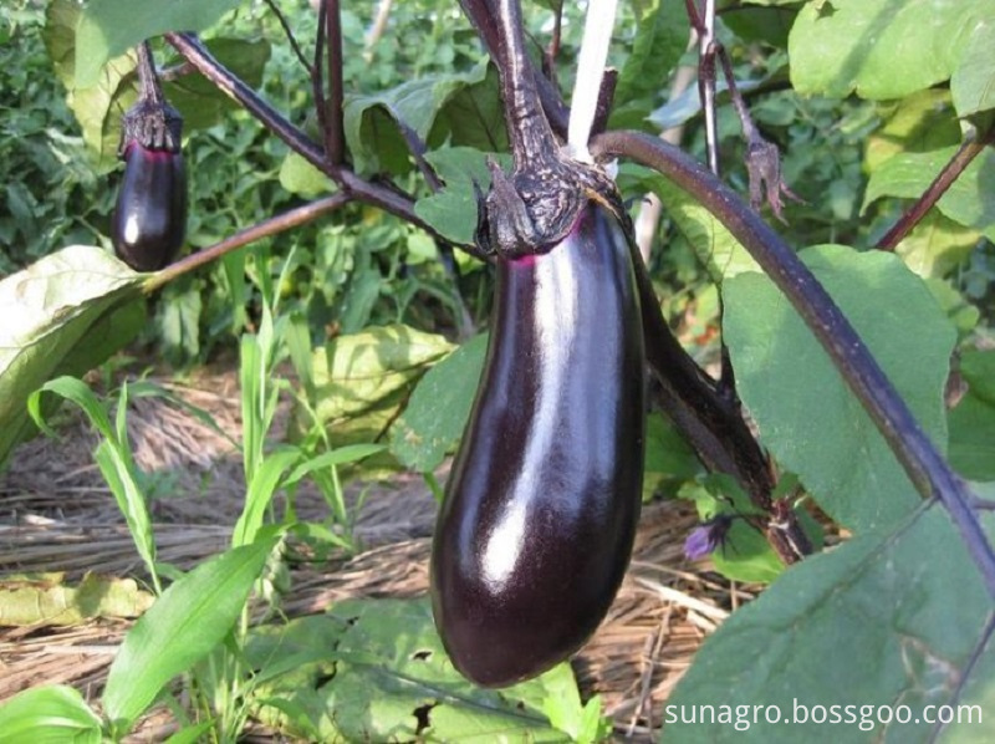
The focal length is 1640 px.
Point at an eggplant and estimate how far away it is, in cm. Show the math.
Location: (546, 462)
Endpoints: (501, 686), (595, 204)
Size in pixels = sqrt((595 - 501)^2 + (686 - 204)^2) = 491 px
Physical size: about 15.8 cm
Distance from the camera = focal length * physical size / size in pixels = 1640 * 15.8 / 491 = 52.8 cm
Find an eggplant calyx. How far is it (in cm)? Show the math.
Location: (539, 205)
Endpoints: (476, 228), (611, 179)
Size in pixels = sqrt((611 - 476)^2 + (228 - 179)^2) = 144 px
Physical size: about 4.7 cm
Distance from the camera = focal length * physical size / size in pixels = 1640 * 4.7 / 144 = 53.5 cm
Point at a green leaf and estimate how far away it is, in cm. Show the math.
Location: (820, 390)
Endpoints: (820, 248), (865, 529)
Size in pixels = sqrt((865 - 820)^2 + (529 - 248)^2) = 285 px
Physical size: about 9.4 cm
Distance from the camera = focal length * physical size / size in pixels = 1640 * 9.4 / 285 = 54.1 cm
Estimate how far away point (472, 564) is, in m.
0.530
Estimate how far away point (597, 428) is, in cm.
51.9
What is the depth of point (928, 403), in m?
0.536
